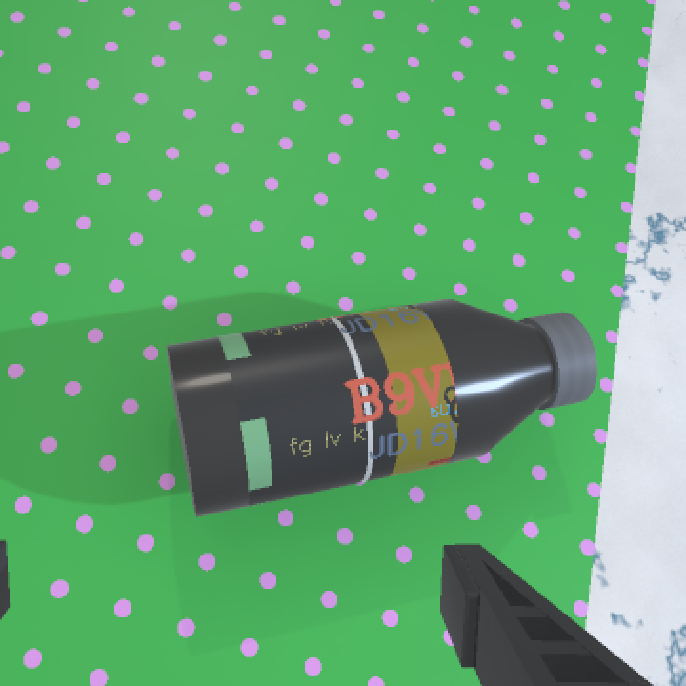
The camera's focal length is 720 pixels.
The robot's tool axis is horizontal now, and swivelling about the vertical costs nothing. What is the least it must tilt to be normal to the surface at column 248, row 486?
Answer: 28°
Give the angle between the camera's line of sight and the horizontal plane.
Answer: 66°
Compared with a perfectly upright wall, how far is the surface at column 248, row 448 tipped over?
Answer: 57°
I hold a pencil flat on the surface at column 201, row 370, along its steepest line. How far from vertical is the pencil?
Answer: 68°
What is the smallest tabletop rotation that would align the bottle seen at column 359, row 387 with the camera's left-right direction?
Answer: 14°
